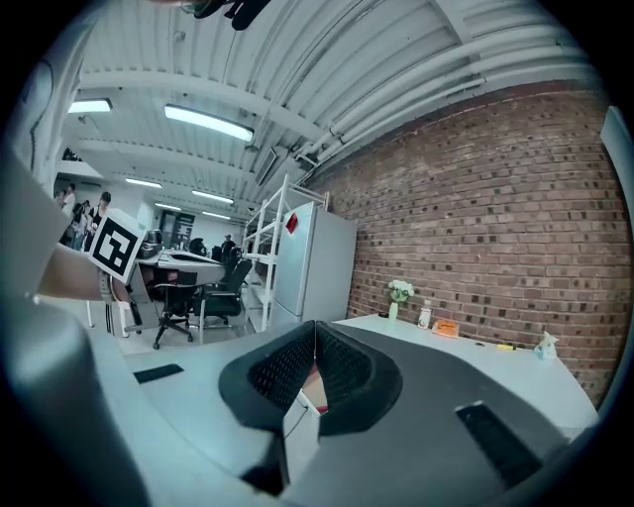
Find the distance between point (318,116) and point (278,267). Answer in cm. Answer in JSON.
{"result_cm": 191}
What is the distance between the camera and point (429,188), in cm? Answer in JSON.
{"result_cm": 92}
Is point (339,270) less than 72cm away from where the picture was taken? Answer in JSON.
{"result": false}
